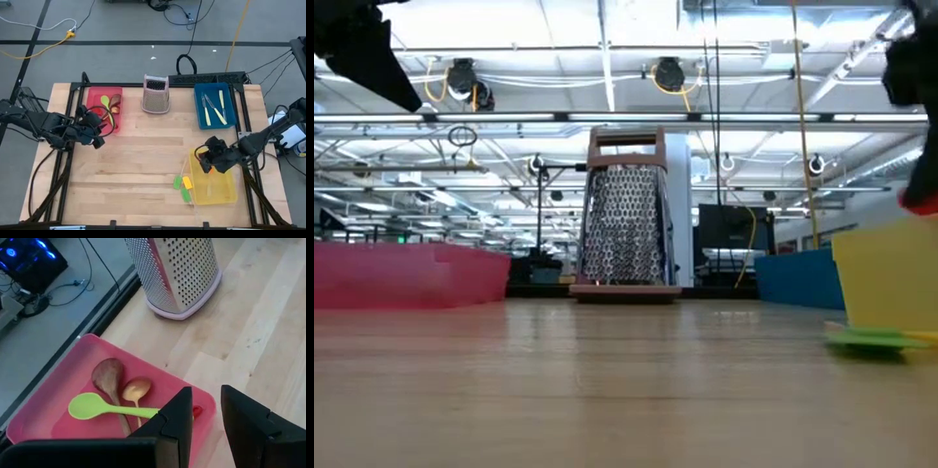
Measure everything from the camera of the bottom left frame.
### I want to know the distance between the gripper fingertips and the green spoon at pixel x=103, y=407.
10.6in

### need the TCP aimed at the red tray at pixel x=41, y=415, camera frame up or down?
down

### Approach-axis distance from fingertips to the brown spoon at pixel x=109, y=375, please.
9.1in

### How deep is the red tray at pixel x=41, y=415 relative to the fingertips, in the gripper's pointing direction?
8.1in

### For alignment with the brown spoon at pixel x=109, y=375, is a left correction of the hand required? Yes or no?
yes

